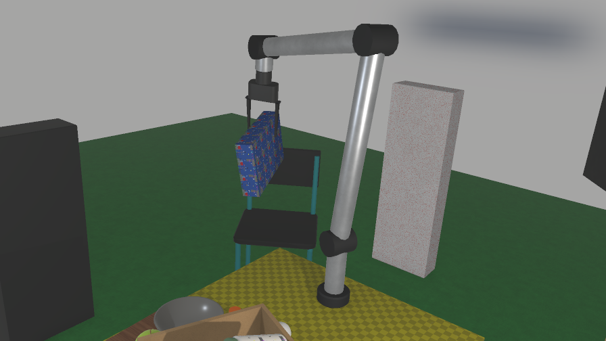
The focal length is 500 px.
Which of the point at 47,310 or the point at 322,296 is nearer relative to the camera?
the point at 322,296

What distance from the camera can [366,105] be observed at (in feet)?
3.96

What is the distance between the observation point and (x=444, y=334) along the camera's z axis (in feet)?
4.41

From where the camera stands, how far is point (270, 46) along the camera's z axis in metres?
1.48

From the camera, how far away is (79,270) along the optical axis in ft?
8.27

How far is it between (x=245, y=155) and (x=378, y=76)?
0.57 meters

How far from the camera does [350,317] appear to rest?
138.9 centimetres

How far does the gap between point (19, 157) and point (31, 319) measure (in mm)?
803

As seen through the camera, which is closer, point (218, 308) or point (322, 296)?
point (218, 308)

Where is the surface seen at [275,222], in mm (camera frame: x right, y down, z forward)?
(-154, 295, 2822)

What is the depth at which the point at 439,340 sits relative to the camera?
4.323 feet

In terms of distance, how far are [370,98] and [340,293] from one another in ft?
1.90

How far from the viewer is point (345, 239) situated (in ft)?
4.51

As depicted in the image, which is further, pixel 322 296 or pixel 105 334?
pixel 105 334

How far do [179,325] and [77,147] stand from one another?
1.37 meters

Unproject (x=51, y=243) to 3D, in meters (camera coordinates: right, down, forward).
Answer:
(-1.188, 0.343, 2.361)

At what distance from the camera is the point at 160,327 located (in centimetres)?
126.1

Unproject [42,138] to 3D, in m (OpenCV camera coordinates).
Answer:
(-1.146, -0.142, 2.207)

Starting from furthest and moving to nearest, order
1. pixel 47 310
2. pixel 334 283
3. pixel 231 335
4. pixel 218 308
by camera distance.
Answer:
1. pixel 47 310
2. pixel 334 283
3. pixel 218 308
4. pixel 231 335

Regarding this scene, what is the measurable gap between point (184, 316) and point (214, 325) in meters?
0.21

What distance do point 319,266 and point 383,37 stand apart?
31.78 inches

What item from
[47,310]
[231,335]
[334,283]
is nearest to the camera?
[231,335]

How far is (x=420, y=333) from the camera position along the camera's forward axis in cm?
134.2
